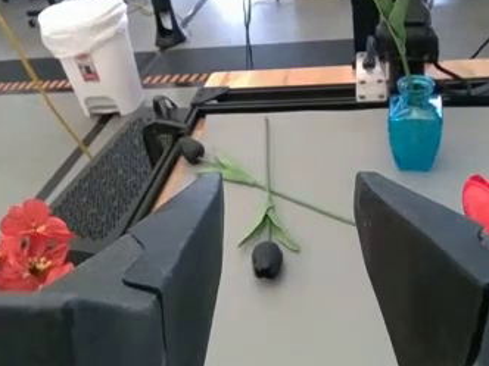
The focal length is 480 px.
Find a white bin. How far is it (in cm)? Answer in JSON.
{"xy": [84, 24], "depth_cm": 232.4}
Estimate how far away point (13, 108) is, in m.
2.922
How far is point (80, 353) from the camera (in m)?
0.036
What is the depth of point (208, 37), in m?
3.396
